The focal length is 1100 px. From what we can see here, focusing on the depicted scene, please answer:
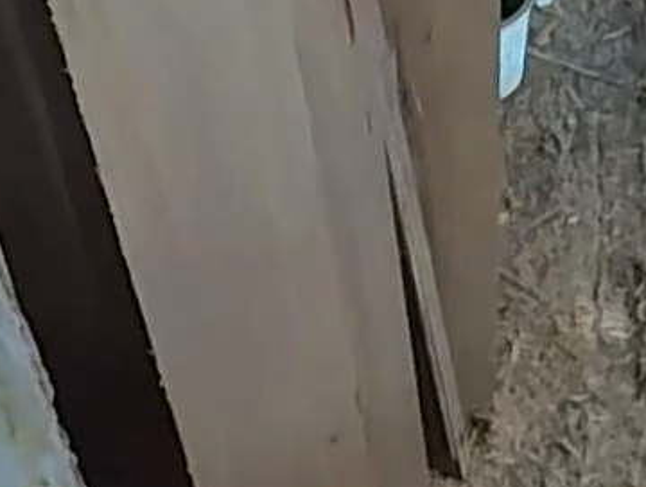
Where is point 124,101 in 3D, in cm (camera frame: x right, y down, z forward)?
(-16.1, -11.6, 90.3)

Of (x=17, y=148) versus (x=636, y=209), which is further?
(x=636, y=209)

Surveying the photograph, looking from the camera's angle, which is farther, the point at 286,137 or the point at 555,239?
the point at 555,239

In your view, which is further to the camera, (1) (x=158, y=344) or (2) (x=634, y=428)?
(2) (x=634, y=428)

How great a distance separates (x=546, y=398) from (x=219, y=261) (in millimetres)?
554

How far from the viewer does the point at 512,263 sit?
1.477 m

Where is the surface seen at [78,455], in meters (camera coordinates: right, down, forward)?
(-0.263, 0.227, 1.213)

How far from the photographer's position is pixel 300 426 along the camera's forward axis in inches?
45.20

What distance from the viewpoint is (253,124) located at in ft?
3.058

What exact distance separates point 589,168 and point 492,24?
56.0 centimetres

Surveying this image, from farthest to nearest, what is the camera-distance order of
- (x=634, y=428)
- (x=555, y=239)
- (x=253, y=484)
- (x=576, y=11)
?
(x=576, y=11)
(x=555, y=239)
(x=634, y=428)
(x=253, y=484)

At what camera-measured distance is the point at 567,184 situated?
5.082ft

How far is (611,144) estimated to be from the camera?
1602 millimetres

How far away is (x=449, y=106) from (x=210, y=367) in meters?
0.366

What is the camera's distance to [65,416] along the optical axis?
1.192 meters

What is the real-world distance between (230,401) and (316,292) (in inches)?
5.70

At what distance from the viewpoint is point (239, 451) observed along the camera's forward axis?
3.762 feet

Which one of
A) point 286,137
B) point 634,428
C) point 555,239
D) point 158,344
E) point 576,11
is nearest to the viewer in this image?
point 286,137

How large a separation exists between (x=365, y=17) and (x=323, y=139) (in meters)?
0.113

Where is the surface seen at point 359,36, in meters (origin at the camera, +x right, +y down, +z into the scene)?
(0.031, -0.174, 0.922)

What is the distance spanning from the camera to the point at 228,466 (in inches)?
45.43

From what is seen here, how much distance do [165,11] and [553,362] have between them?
30.14 inches

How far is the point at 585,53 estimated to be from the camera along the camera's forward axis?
5.561 feet
